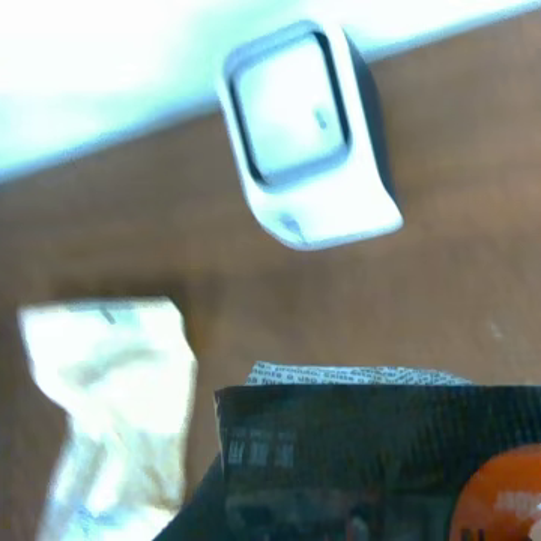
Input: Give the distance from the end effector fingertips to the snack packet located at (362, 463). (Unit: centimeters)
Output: 3.2
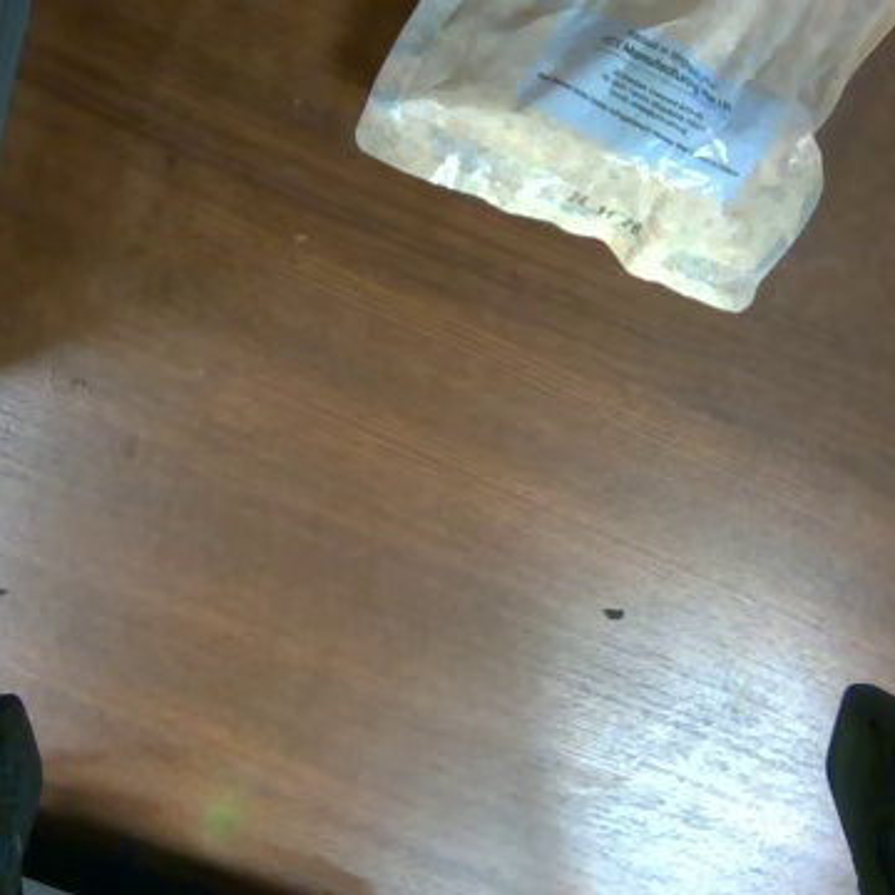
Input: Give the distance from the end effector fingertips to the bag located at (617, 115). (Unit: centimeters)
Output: 20.1
